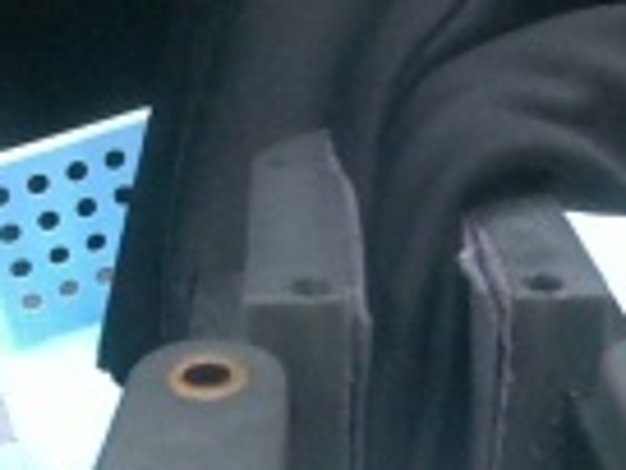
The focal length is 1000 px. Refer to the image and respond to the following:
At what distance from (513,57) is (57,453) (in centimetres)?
29.5

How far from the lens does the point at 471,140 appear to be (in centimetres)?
9.7

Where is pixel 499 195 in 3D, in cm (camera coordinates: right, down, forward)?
(1.8, -0.4, 9.6)

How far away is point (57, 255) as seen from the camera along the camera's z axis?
0.39 m

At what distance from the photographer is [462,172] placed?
0.10m

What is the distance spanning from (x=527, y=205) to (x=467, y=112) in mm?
12

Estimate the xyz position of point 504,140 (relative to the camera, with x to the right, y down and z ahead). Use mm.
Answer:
(18, -9, 96)

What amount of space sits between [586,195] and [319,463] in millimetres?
40

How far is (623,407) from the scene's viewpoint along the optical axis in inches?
2.71

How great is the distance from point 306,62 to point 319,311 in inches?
2.20

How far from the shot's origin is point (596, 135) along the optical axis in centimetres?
10.3

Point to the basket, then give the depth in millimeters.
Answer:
(29, 218), 379 millimeters

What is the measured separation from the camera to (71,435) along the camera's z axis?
14.47 inches

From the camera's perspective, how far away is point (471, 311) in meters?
0.09

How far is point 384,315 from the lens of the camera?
9.6 cm
